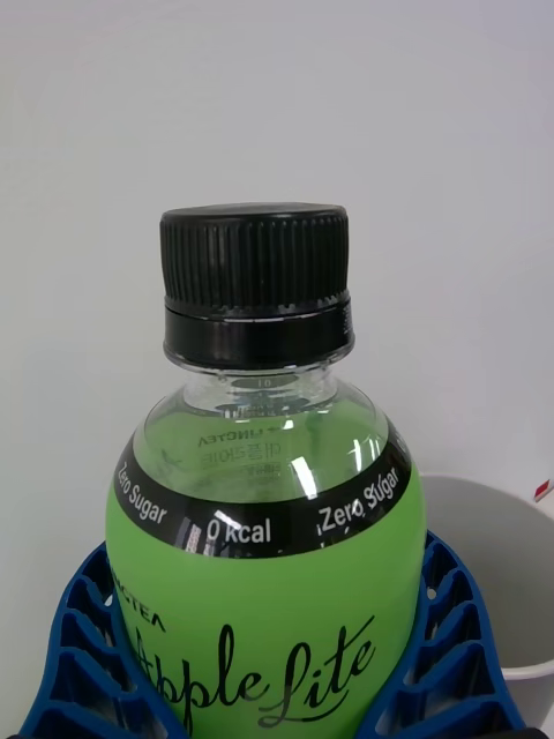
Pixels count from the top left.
Say which is more distant from the camera: the point at [388, 232] or the point at [290, 110].
point at [388, 232]

quick q: the point at [368, 306] farther from cam than the point at [294, 98]?
yes

The point at [425, 187] from the point at [294, 98], distance? I need it in mm. Leave out the unit.
142

Can you tell how far the point at [425, 187] is from the camera? I need it in mm. Leave out the unit.
386

Is the point at [477, 505] nearer to the point the photo was taken from than the point at [120, 394]?
no

Estimate how far the point at [388, 232] lies from the point at [368, 306] in the physical scene. I need it in mm. Leave out the unit.
63

Estimate, in the real 3D scene, the distance from the point at [477, 505] to the point at [120, 394]. I need it in mm. Leave out the unit.
359

